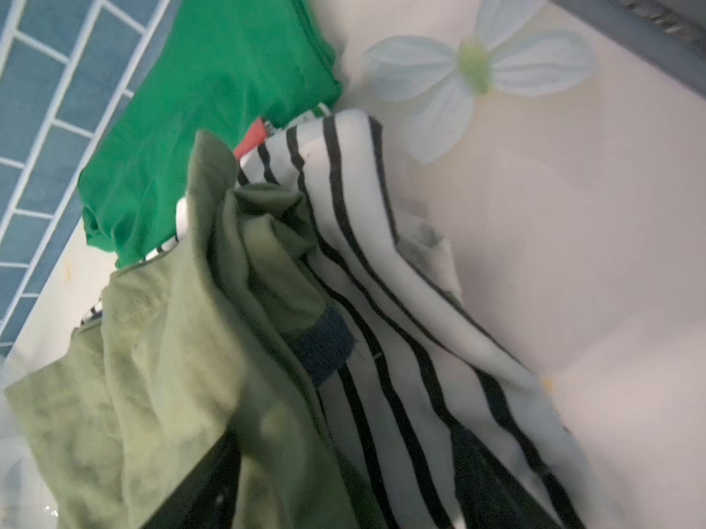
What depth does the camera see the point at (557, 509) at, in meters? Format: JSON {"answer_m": 0.087}
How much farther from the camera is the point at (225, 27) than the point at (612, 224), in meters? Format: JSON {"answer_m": 0.082}
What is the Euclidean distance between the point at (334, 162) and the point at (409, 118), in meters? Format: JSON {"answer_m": 0.080}
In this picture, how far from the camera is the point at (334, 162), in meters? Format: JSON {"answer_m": 0.113}
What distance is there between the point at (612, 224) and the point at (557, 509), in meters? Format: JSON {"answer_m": 0.101}
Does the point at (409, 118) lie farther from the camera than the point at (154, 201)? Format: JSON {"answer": false}
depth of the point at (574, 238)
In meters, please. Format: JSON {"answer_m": 0.130}
